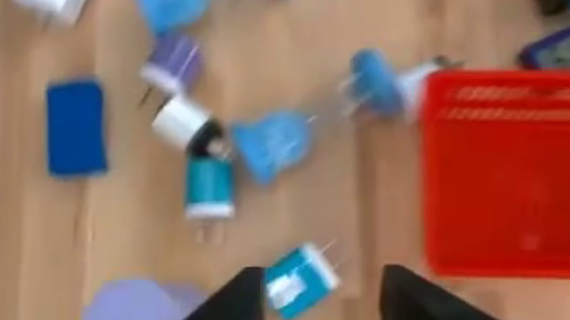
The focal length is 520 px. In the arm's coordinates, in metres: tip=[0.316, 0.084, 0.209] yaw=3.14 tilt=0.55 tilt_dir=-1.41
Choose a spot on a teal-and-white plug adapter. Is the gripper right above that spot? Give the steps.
Teal-and-white plug adapter: pixel (299, 280)
Where the gripper would land: (335, 299)
Offset right in the picture ≈ -0.020 m
Offset up in the picture ≈ 0.011 m
Picture right, in the arm's axes = (cos(yaw), sin(yaw)) = (cos(3.14), sin(3.14)) = (-1.000, 0.002)
Picture up, in the arm's axes = (-sin(yaw), cos(yaw)) = (-0.002, -1.000)
Move = offset right · picture right + offset up · picture up = -0.020 · (-1.000, 0.002) + 0.011 · (-0.002, -1.000) = (0.020, -0.011) m
Goal = tip + move = (0.316, 0.084) + (0.020, -0.011) = (0.336, 0.073) m
Length of the move = √(0.020² + (-0.011)²) = 0.023 m
Lined up (within 0.02 m)? 0.023 ≥ 0.02, so no
